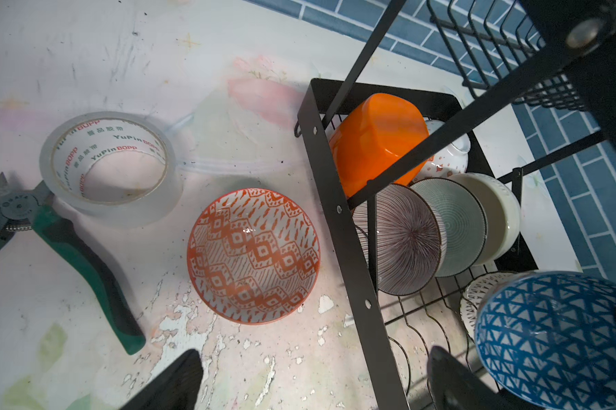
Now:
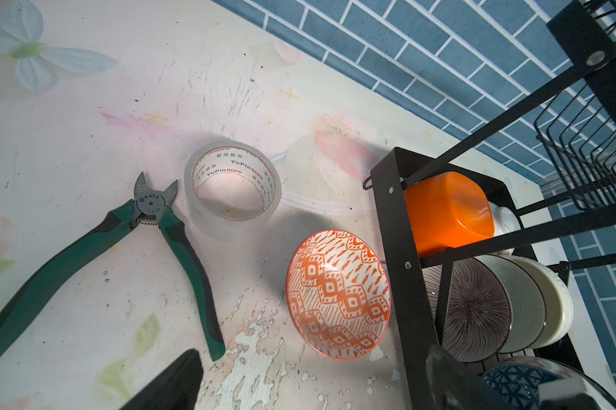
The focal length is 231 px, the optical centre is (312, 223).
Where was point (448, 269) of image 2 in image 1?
[372, 203]
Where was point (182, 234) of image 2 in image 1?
[68, 232]
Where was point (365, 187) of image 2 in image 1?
[297, 134]
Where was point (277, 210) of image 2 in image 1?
[189, 182]
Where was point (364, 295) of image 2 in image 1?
[298, 251]
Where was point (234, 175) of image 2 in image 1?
[129, 152]
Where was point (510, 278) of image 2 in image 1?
[453, 199]
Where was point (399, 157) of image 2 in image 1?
[319, 90]
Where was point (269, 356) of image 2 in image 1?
[202, 334]
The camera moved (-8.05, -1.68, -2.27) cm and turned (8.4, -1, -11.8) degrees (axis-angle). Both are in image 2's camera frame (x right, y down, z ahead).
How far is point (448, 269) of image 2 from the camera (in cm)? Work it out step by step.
In image 1: (372, 203)
Lens distortion: small
Without the rotation = (372, 203) rotated by (-8.4, 1, 11.8) degrees = (376, 250)
Parallax in x = 376 - 448 = -72 px
Pixels from centre = 376 - 312 = 64 px
Depth = (focal length × move right - pixels from centre × move ahead) / parallax = (231 × (-8.05) - 64 × (-2.27)) / (-72) = (-1859.55 - (-145.28)) / (-72) = -1714.27 / (-72) = 23.8 cm
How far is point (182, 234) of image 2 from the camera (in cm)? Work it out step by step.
In image 1: (68, 232)
Lens distortion: small
Without the rotation = (68, 232) rotated by (-8.4, 1, 11.8) degrees = (76, 216)
Parallax in x = 76 - 182 = -106 px
Pixels from centre = 76 - 312 = -236 px
Depth = (focal length × move right - pixels from centre × move ahead) / parallax = (231 × (-8.05) - (-236) × (-2.27)) / (-106) = (-1859.55 - 535.72) / (-106) = -2395.27 / (-106) = 22.6 cm
